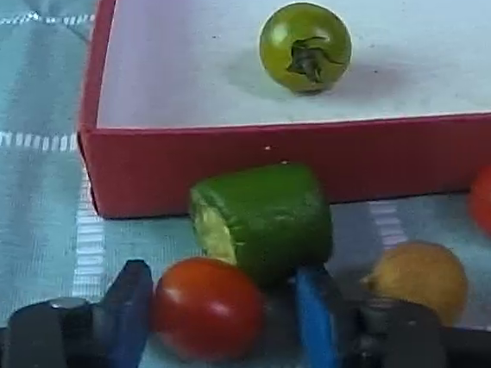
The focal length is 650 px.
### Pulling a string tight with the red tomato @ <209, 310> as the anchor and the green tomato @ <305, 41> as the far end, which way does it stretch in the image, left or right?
right

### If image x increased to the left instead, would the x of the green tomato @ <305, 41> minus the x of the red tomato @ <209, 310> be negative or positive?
negative

